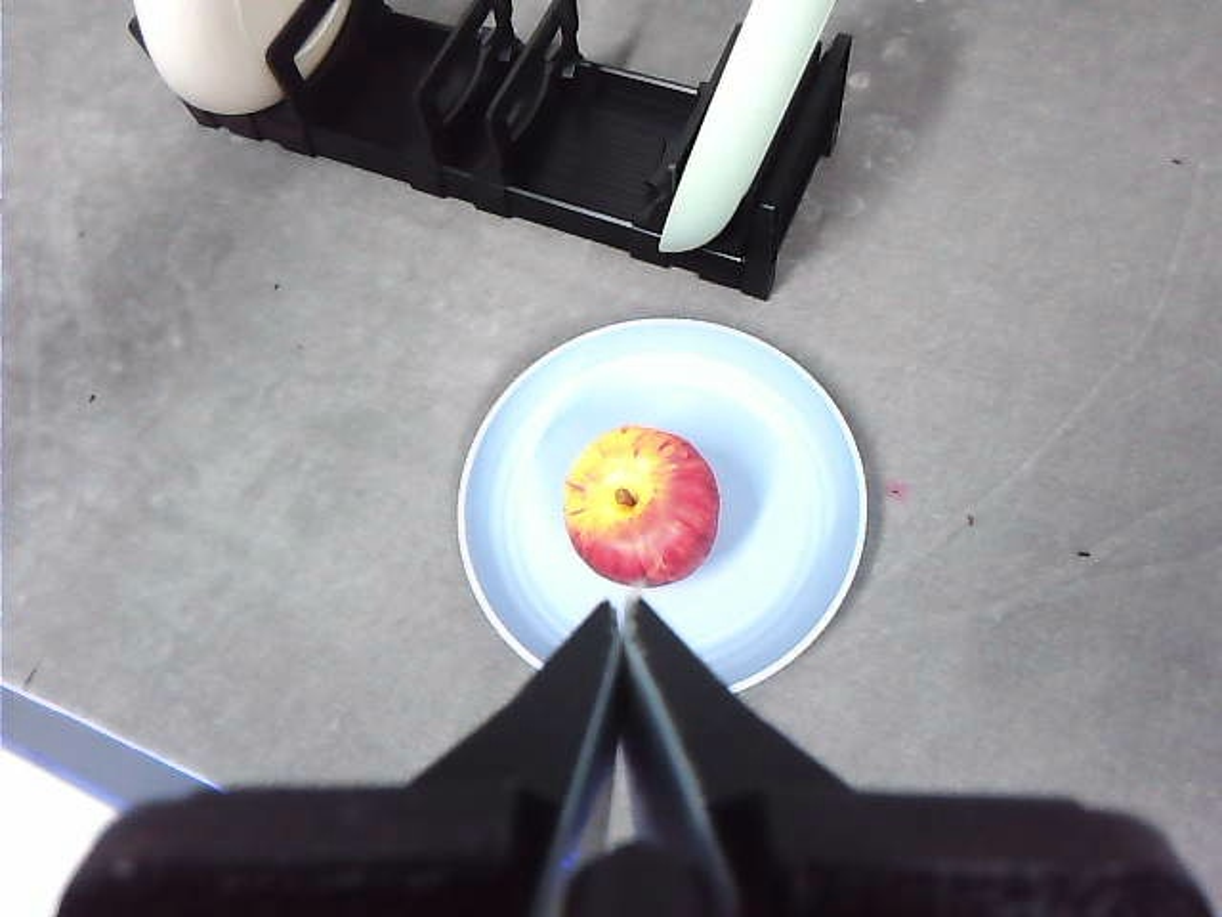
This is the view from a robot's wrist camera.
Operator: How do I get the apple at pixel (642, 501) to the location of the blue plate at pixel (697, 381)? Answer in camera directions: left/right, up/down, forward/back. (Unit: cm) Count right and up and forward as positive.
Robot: [3.2, 6.1, 8.9]
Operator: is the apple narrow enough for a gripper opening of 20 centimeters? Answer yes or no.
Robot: yes
